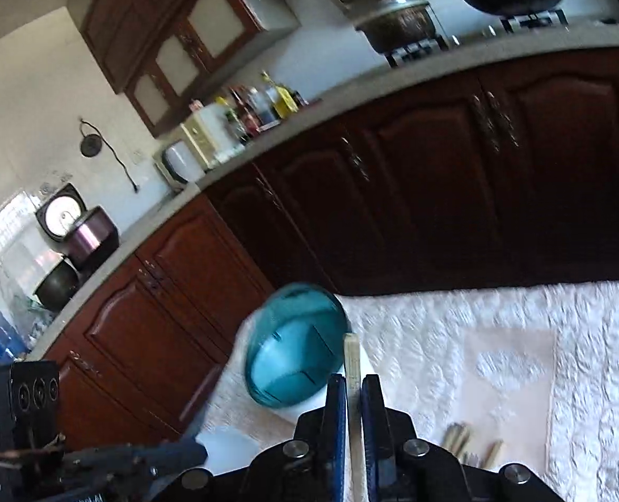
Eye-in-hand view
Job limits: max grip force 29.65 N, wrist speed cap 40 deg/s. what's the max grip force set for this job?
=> 29.65 N
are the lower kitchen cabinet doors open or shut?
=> Shut
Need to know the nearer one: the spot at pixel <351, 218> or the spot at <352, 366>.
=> spot at <352, 366>
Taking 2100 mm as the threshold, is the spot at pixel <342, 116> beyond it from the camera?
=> no
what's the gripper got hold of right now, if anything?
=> A thin, pale wooden stick
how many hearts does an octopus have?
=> An octopus has three hearts.
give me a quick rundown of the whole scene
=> It's a kitchen seen at a tilt, with dark reddish-brown cabinets under a long counter holding pots, bottles and small appliances. In front is a table with a white textured covering, a teal round container and some pale-handled utensils. The gripper is in the foreground at the bottom, with a thin wooden stick between its jaws.
